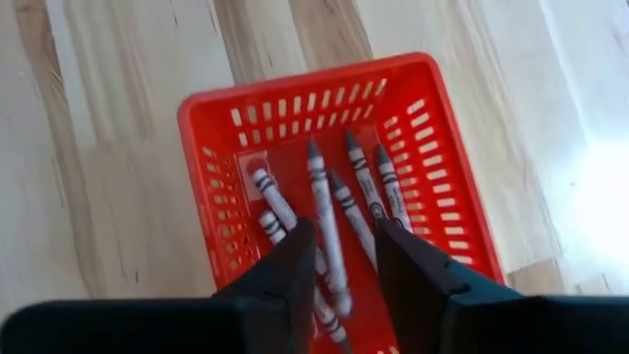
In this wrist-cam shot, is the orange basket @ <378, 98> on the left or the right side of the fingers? right
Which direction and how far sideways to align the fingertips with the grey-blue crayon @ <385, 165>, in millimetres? 27 mm right
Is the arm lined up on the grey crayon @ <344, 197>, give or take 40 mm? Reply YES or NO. YES
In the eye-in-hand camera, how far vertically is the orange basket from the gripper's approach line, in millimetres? 36 mm up
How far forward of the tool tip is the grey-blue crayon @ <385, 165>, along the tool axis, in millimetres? 78 mm
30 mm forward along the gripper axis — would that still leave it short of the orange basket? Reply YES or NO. YES
